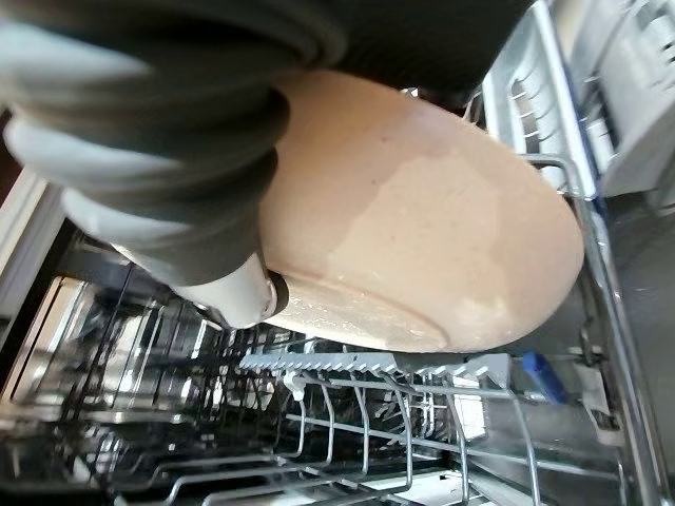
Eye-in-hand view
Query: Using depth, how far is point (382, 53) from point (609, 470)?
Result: Looks like 27.6 centimeters.
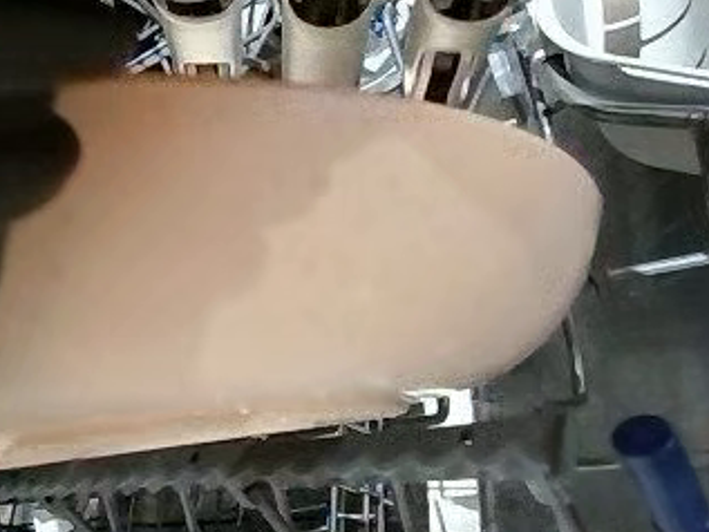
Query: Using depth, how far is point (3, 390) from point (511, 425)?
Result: Looks like 8.1 centimeters.
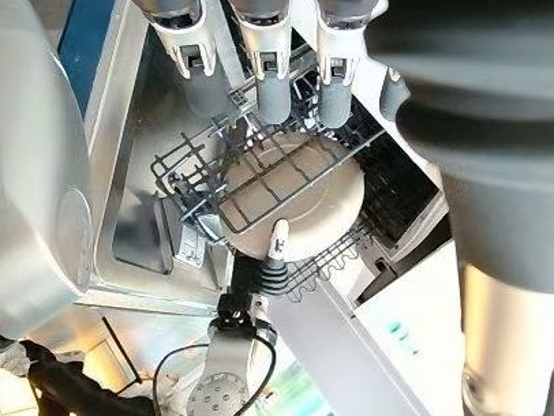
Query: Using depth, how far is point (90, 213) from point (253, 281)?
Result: Looks like 28.2 centimeters.
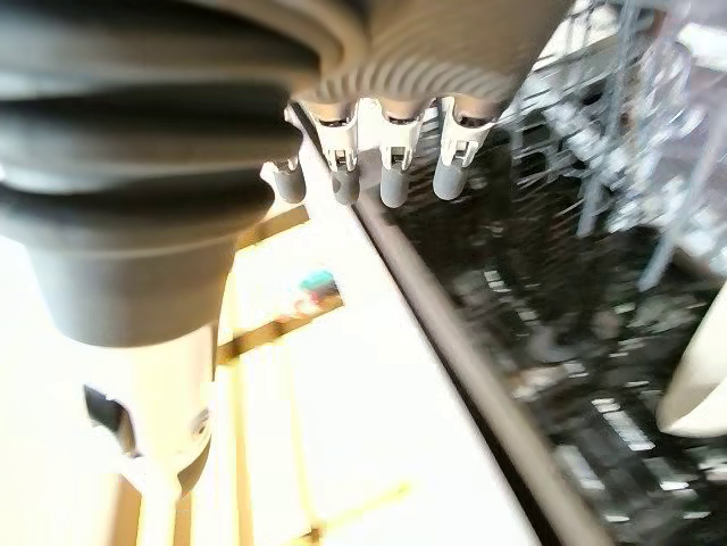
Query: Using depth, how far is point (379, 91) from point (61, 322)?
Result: Looks like 7.3 centimeters.
